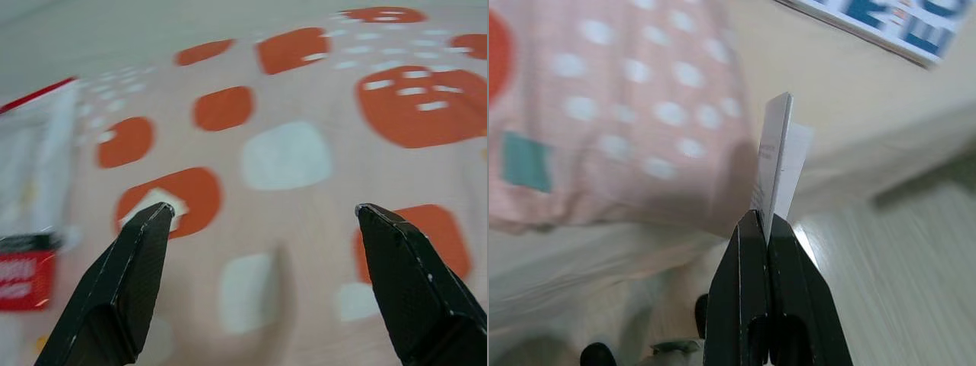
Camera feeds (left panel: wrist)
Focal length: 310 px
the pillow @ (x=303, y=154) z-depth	20.4 cm.
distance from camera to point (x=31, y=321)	20.1 cm.
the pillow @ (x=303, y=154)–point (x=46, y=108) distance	20.7 cm.
